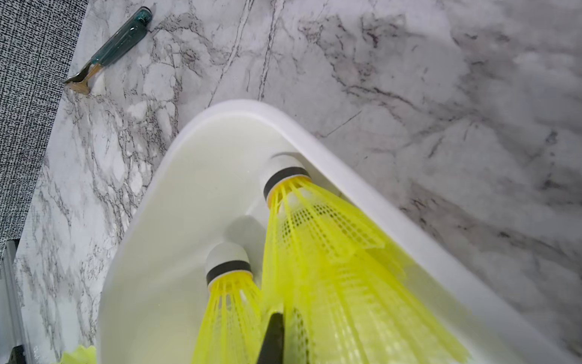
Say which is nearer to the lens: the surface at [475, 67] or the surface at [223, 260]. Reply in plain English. Looking at the surface at [475, 67] and the surface at [223, 260], what sits nearer the lens is the surface at [475, 67].
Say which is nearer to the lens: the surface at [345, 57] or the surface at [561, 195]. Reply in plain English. Looking at the surface at [345, 57] and the surface at [561, 195], what sits nearer the lens is the surface at [561, 195].
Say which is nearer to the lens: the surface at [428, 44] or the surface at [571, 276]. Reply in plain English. Looking at the surface at [428, 44] and the surface at [571, 276], what sits nearer the lens is the surface at [571, 276].
